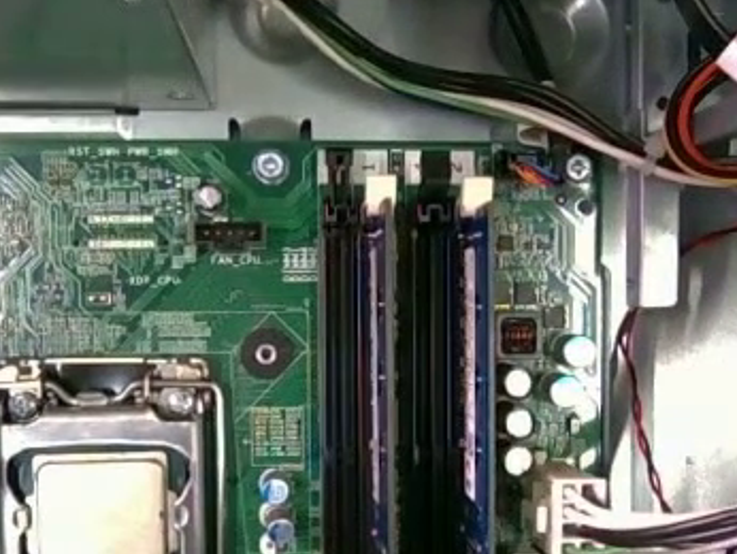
camera range to the point at (386, 54) = 19.7cm
camera proximity the point at (86, 314) vs the point at (706, 382) = the point at (86, 314)
nearest to cam (the point at (723, 205)|the point at (207, 35)) = the point at (207, 35)
range to the point at (450, 107) = 20.6cm
lens-to-point at (582, 314) distance = 20.6cm
